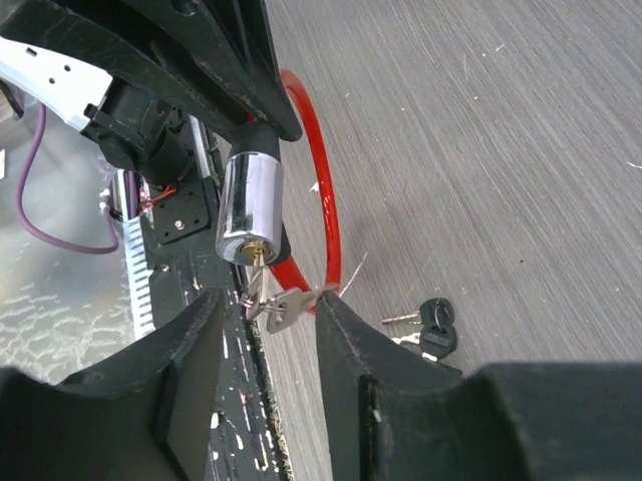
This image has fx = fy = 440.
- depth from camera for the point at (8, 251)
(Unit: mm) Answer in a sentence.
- Measured from the camera, the point at (8, 251) is 555 millimetres away.
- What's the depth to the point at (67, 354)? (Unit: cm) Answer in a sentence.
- From the viewpoint of this photo, the point at (67, 354) is 47.0 centimetres away.
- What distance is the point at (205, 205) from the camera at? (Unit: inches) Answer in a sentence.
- Relative to the camera, the point at (205, 205) sits at a depth of 19.4 inches.
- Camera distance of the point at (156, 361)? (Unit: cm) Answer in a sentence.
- The distance between the lens and the point at (156, 361) is 8.0 centimetres.
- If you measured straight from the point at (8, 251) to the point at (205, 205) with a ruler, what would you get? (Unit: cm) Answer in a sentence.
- Between the point at (8, 251) and the point at (205, 205), the distance is 30.9 centimetres.
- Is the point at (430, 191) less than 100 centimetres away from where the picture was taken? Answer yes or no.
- yes
